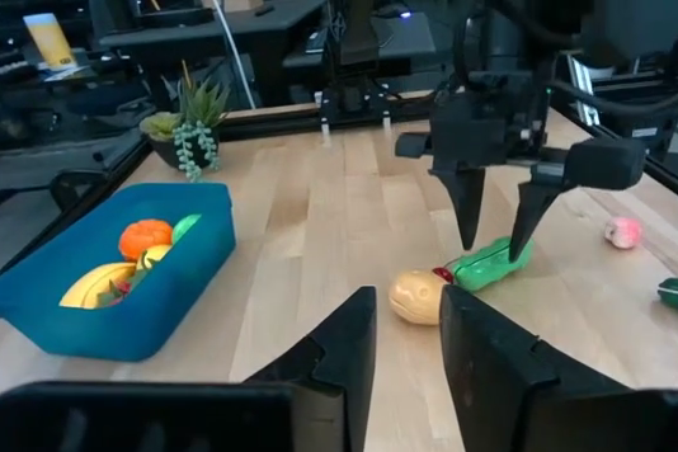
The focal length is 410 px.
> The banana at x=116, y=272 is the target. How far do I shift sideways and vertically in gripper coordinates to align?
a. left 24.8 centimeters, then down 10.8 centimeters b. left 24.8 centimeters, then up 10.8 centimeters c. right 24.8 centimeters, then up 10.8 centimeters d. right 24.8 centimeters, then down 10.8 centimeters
a
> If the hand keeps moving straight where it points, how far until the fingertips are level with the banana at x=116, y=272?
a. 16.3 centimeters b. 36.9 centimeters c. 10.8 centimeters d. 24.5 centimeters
d
